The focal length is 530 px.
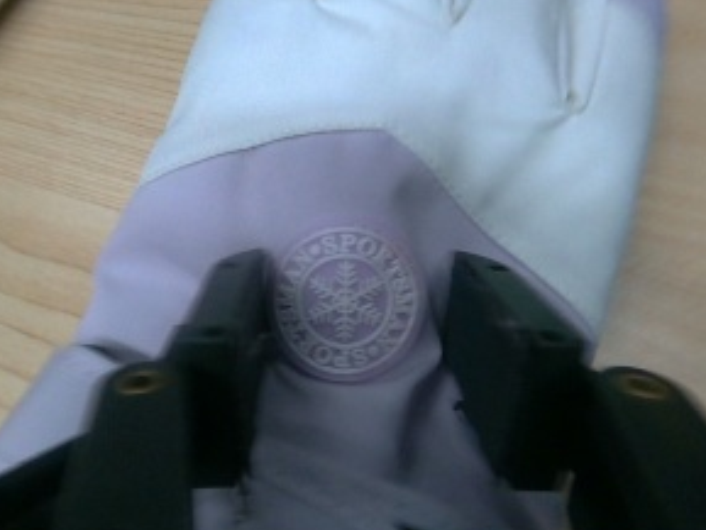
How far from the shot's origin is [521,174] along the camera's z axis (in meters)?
0.115

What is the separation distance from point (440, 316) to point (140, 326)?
58 millimetres

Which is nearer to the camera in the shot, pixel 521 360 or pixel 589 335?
pixel 521 360

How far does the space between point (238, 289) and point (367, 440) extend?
0.111ft

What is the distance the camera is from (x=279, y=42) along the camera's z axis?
0.123m

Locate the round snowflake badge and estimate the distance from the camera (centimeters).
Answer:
[350, 301], 9.4 centimeters

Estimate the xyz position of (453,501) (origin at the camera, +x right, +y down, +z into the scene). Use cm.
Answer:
(1.6, 3.9, 8.8)

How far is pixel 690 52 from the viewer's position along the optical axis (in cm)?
15.6

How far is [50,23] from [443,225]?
0.157 meters

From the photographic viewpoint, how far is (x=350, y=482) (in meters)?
0.088

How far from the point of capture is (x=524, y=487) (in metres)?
0.078

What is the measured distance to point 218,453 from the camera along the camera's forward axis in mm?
74

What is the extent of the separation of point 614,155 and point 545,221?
0.072ft

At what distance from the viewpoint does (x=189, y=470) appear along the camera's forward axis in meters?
0.053

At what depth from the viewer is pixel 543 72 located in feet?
0.413

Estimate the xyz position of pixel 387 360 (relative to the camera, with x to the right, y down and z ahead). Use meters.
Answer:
(0.006, 0.017, 0.093)

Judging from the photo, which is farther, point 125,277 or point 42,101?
point 42,101

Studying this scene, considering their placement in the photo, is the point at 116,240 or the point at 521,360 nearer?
the point at 521,360
